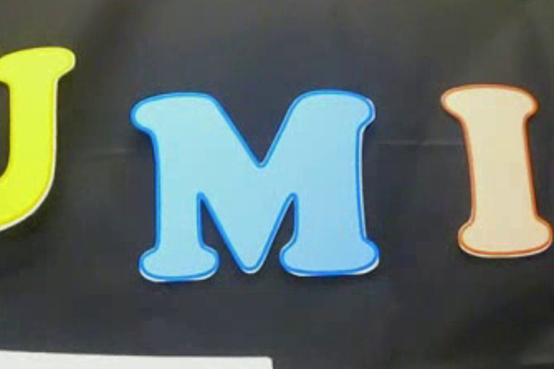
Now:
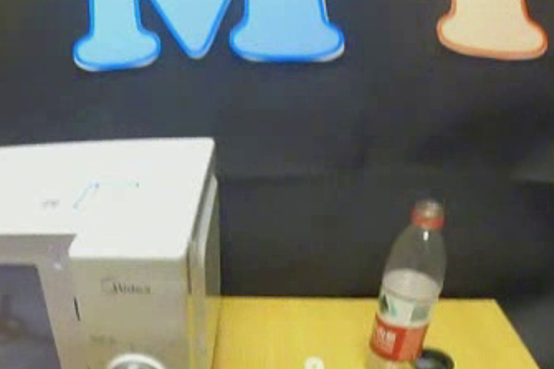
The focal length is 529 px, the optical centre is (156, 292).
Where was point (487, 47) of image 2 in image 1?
[500, 248]
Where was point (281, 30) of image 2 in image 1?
[326, 247]
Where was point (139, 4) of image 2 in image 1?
[202, 219]
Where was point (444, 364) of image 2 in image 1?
out of view
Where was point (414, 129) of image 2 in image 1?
[436, 328]
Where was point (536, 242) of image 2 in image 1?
out of view
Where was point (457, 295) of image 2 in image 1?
out of view
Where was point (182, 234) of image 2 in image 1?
out of view
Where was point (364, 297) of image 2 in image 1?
out of view
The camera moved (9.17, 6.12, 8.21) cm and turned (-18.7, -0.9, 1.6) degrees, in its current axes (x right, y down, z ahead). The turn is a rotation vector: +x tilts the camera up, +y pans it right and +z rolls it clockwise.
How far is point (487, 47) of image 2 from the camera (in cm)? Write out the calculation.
Match in image 1: (500, 248)
Lens distortion: too large to triangulate
Depth: about 53.3 cm
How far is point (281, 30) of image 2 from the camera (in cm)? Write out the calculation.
Match in image 1: (326, 247)
Lens distortion: too large to triangulate
Depth: about 57.8 cm
